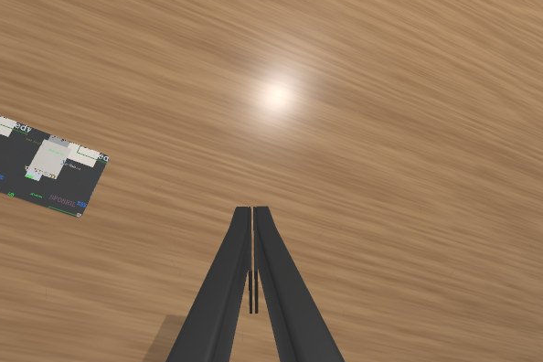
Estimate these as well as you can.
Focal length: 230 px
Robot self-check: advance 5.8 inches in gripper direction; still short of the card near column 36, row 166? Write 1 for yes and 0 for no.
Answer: 0
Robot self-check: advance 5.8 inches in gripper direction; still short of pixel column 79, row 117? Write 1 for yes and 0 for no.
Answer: 0
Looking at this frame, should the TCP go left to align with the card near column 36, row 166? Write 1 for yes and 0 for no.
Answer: 1
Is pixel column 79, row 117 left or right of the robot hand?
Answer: left
